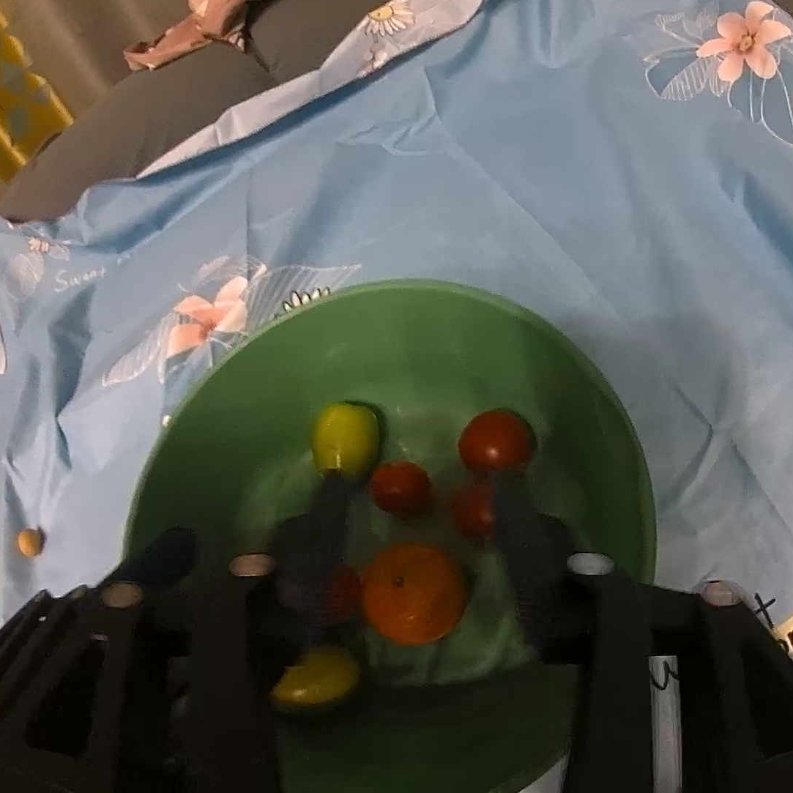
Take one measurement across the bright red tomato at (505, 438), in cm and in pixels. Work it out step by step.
Physical span ≈ 3.3 cm
Edge pixels: (458, 446), (532, 435)
Span in the image = sqrt((532 - 458)^2 + (446 - 435)^2) = 75 px
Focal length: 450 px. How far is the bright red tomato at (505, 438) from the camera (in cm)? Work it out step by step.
Depth = focal length * physical span / span in the image = 450 * 3.3 / 75 = 19.8 cm
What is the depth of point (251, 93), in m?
0.474
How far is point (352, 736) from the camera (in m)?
0.138
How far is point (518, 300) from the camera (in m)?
0.260
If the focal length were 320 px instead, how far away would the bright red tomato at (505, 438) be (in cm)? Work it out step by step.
Depth = focal length * physical span / span in the image = 320 * 3.3 / 75 = 14.1 cm
